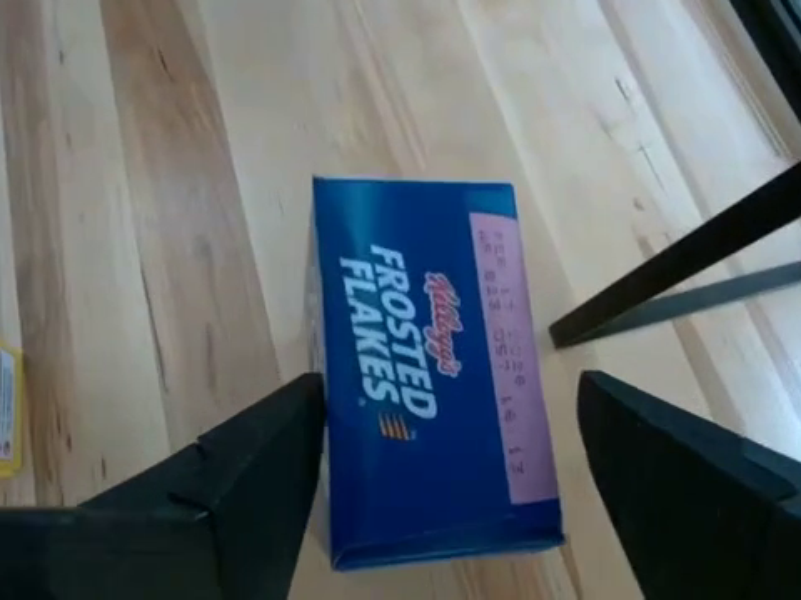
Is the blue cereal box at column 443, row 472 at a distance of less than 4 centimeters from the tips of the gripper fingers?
yes
